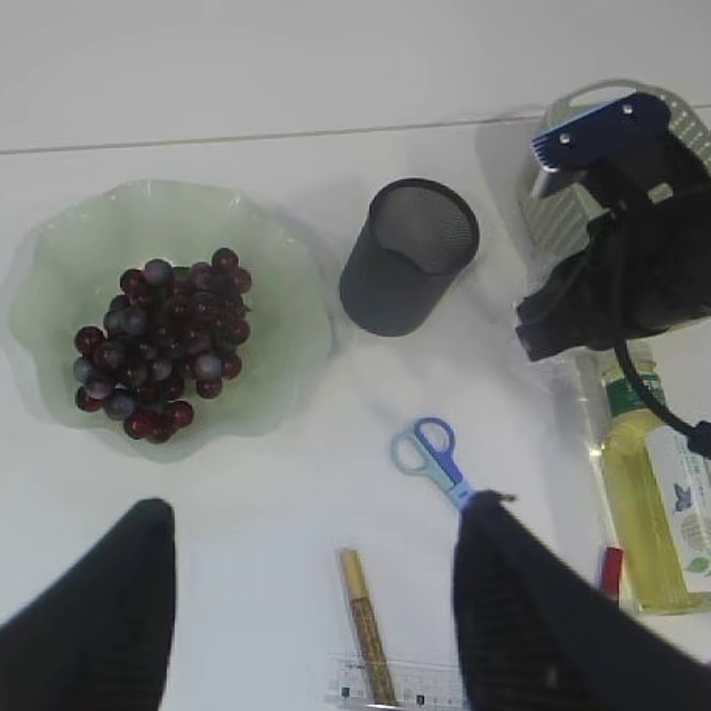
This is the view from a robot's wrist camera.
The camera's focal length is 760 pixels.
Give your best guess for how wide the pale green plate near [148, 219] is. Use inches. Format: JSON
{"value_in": 8.4}
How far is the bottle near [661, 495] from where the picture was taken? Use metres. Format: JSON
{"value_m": 0.552}
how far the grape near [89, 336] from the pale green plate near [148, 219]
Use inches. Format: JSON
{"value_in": 5.4}
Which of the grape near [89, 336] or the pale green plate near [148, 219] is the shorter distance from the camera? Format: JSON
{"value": "grape"}
